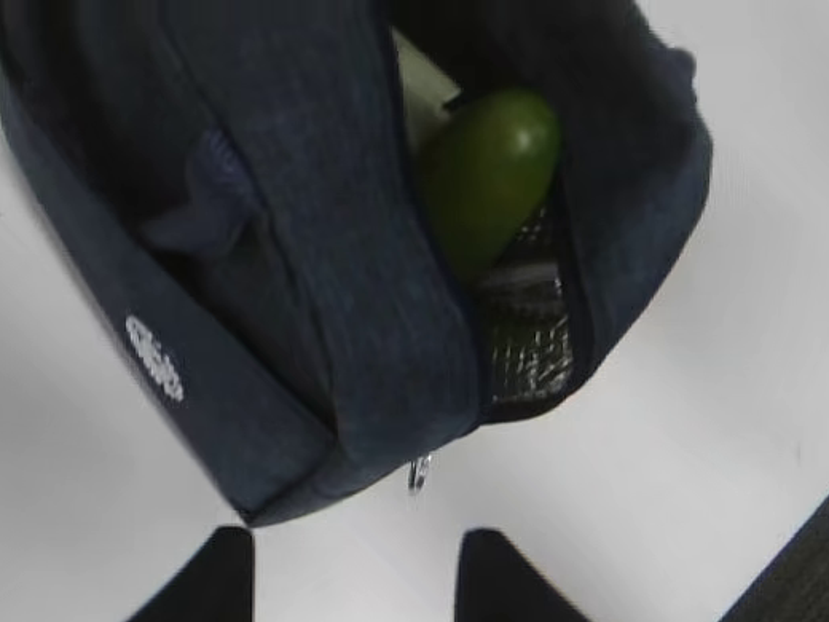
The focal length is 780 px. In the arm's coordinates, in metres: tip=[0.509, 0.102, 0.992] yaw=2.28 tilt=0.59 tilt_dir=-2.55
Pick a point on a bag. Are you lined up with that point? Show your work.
Bag: at (297, 271)
Going straight down, the gripper lands at: (311, 553)
Offset right in the picture ≈ -0.011 m
Offset up in the picture ≈ 0.057 m
Picture right, in the arm's axes = (cos(yaw), sin(yaw)) = (cos(2.28), sin(2.28)) = (-0.651, 0.759)
Picture up, in the arm's axes = (-sin(yaw), cos(yaw)) = (-0.759, -0.651)
Move = offset right * picture right + offset up * picture up = -0.011 * (-0.651, 0.759) + 0.057 * (-0.759, -0.651) = (-0.036, -0.045) m
Target = tip + move = (0.509, 0.102) + (-0.036, -0.045) = (0.473, 0.057) m
Distance to move = sqrt((-0.036)^2 + (-0.045)^2) = 0.058 m
Lined up (within 0.02 m)? 0.058 >= 0.02, so no
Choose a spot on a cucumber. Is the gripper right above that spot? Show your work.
Cucumber: at (487, 168)
Going straight down, the gripper lands at: (311, 553)
Offset right in the picture ≈ 0.039 m
Offset up in the picture ≈ 0.101 m
Picture right, in the arm's axes = (cos(yaw), sin(yaw)) = (cos(2.28), sin(2.28)) = (-0.651, 0.759)
Picture up, in the arm's axes = (-sin(yaw), cos(yaw)) = (-0.759, -0.651)
Move = offset right * picture right + offset up * picture up = 0.039 * (-0.651, 0.759) + 0.101 * (-0.759, -0.651) = (-0.102, -0.036) m
Target = tip + move = (0.509, 0.102) + (-0.102, -0.036) = (0.407, 0.066) m
Distance to move = sqrt((-0.102)^2 + (-0.036)^2) = 0.108 m
Lined up (within 0.02 m)? 0.108 >= 0.02, so no
